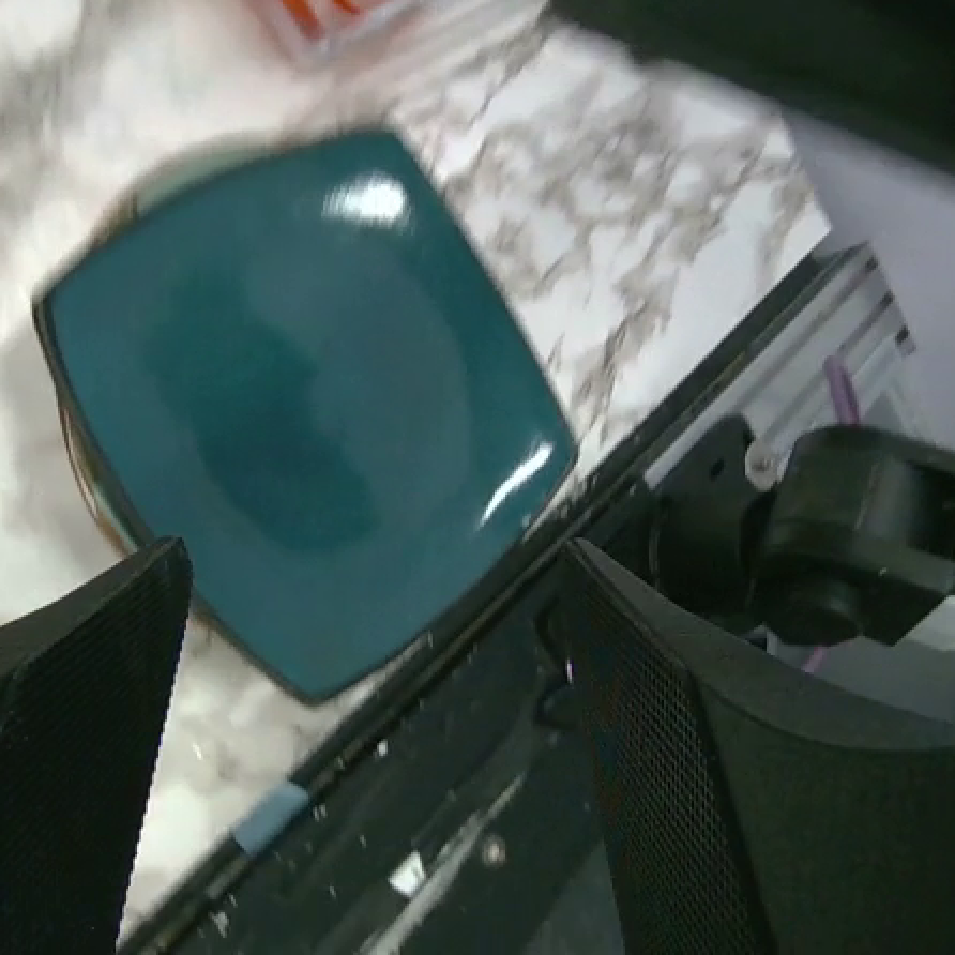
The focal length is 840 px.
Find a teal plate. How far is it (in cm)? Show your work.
Location: (296, 399)
Edge pixels: (143, 207), (477, 584)
Apparent span = √((477 − 143)² + (584 − 207)²) = 504 px
Physical span ≈ 18.9 cm
Depth = focal length × physical span ÷ apparent span = 840 × 18.9 ÷ 504 = 31.5 cm
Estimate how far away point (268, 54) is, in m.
0.362
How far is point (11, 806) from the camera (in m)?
0.082
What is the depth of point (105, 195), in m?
0.317
